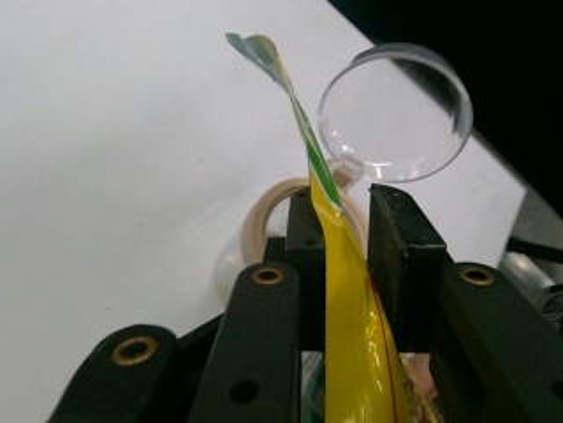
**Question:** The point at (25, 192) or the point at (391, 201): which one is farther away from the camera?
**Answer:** The point at (25, 192)

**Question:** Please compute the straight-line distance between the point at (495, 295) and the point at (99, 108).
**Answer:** About 31.0 cm

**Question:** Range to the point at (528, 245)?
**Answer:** About 128.6 cm

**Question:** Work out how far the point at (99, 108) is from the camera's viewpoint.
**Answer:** About 30.3 cm

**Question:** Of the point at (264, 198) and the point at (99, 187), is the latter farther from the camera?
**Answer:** Yes

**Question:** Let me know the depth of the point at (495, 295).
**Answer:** About 6.6 cm

